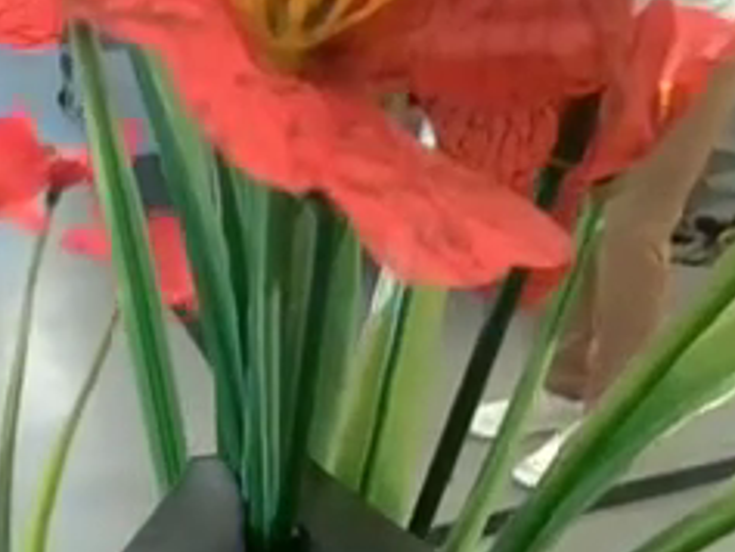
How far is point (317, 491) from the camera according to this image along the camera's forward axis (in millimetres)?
95

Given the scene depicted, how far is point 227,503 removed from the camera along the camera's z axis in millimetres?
90

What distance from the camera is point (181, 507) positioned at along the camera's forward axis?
0.088 meters

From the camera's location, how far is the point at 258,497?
3.62 inches
